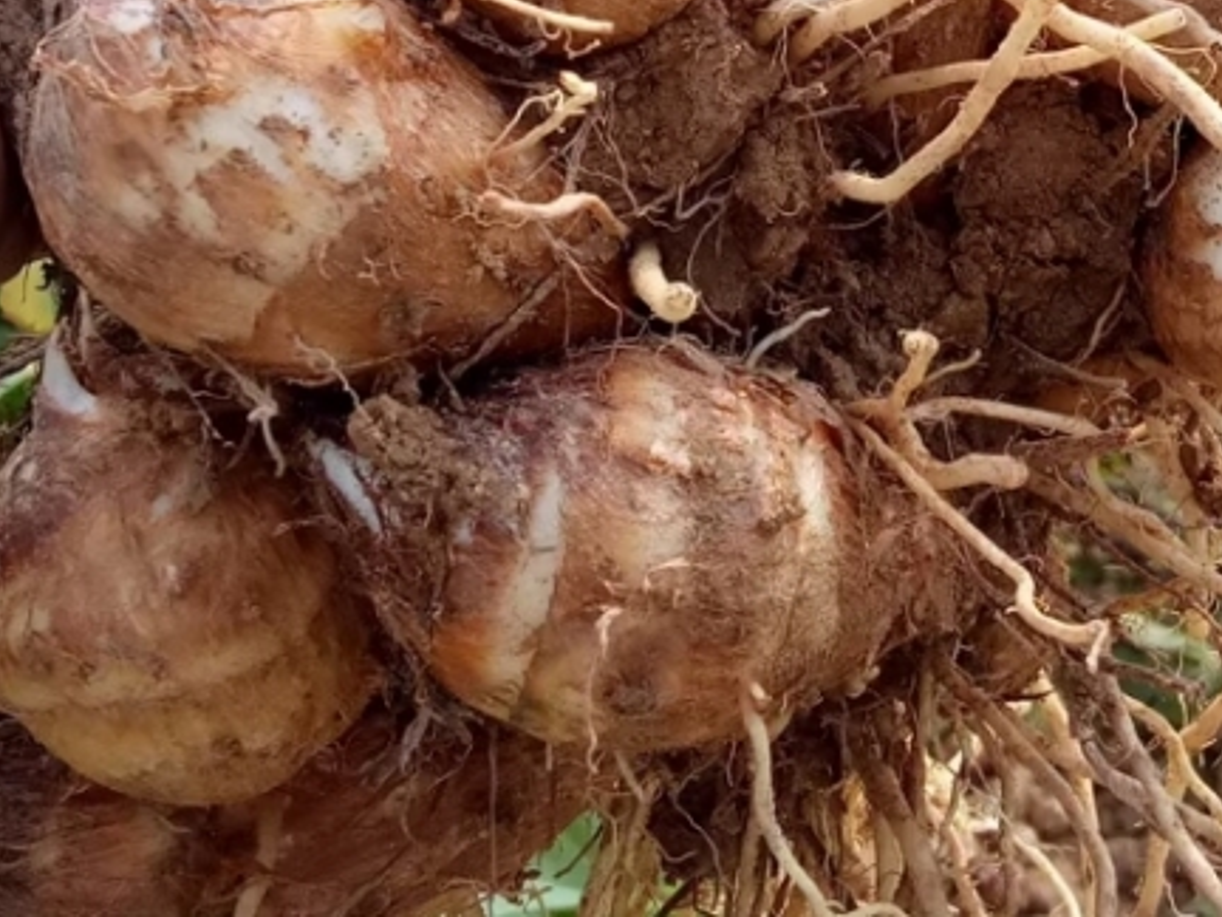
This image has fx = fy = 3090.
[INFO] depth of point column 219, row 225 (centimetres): 45.1
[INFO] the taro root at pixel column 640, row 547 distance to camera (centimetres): 46.0
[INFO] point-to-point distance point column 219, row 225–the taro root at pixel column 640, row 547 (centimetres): 7.9
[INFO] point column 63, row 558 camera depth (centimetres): 47.5
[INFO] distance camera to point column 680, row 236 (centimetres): 49.3
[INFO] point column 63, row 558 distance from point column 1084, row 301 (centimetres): 17.1
